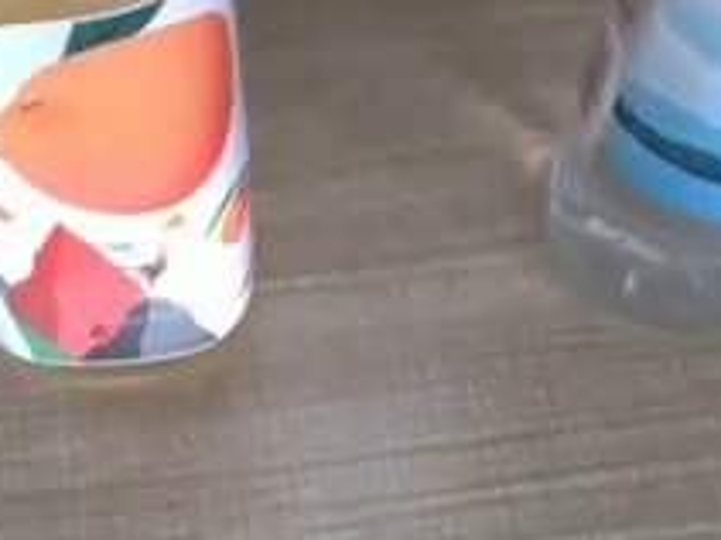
viewer distance to the spot at pixel (268, 227):
10.7 inches.
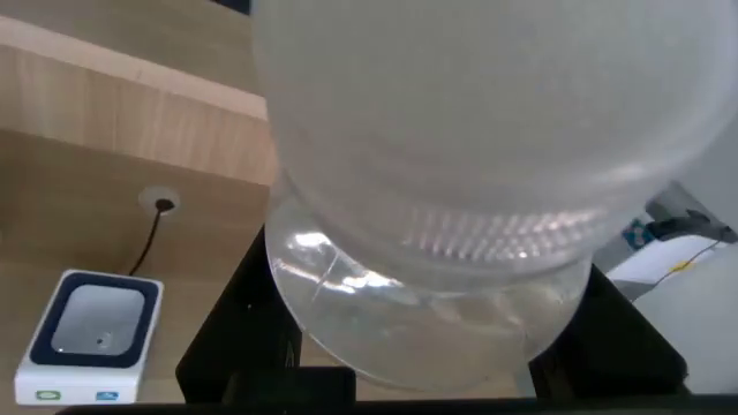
viewer distance to the spot at pixel (175, 340):
17.2 inches.
